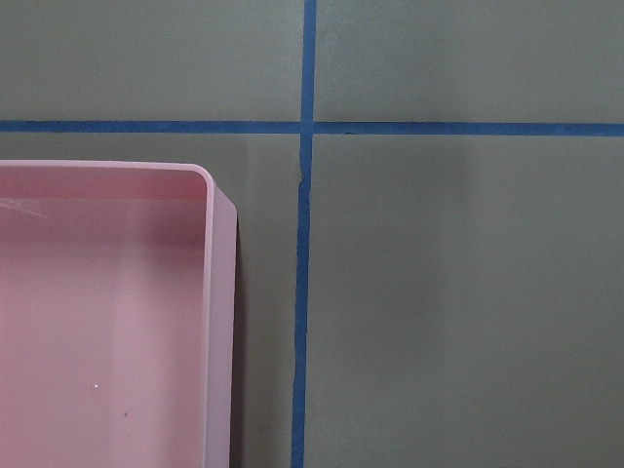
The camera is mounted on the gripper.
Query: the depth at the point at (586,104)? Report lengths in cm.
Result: 36.3 centimetres.
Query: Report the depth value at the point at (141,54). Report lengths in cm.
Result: 38.5 centimetres.
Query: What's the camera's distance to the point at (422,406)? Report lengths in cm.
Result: 35.8 centimetres.
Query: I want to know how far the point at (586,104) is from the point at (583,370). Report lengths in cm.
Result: 21.2 centimetres.
